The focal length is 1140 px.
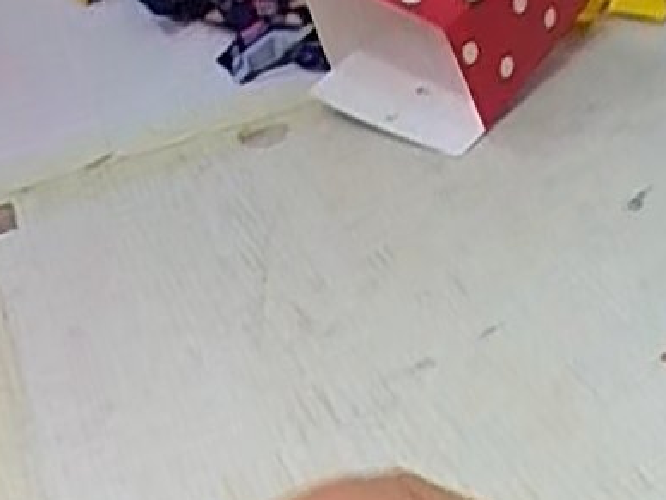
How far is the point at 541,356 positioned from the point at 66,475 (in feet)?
0.597

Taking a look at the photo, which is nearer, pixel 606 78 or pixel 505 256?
pixel 505 256

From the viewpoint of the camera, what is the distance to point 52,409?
445 millimetres

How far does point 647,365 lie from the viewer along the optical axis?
43.0 cm

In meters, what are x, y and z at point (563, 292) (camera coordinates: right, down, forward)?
(0.095, 0.018, 0.464)

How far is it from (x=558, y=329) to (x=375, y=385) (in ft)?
0.257

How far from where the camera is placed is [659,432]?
0.404m

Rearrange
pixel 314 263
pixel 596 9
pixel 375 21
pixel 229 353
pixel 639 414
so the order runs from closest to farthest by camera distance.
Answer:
1. pixel 639 414
2. pixel 229 353
3. pixel 314 263
4. pixel 375 21
5. pixel 596 9

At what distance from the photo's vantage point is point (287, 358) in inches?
17.99

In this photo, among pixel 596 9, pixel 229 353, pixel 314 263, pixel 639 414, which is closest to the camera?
pixel 639 414

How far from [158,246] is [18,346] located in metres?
0.081

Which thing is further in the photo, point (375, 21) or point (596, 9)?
point (596, 9)

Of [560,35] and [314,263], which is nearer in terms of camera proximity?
[314,263]

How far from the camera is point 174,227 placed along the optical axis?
54.0 centimetres

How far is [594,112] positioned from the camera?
579mm

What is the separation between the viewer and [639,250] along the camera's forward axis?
0.485m

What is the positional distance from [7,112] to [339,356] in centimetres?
59.8

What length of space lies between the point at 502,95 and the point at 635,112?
6.9cm

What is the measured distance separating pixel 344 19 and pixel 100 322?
0.219m

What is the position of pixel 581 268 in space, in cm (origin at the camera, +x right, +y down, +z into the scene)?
(10.4, 0.8, 47.4)

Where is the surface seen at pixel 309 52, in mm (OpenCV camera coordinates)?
(-13, -113, 653)

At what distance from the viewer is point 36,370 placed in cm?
46.8

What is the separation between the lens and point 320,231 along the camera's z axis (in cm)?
53.0
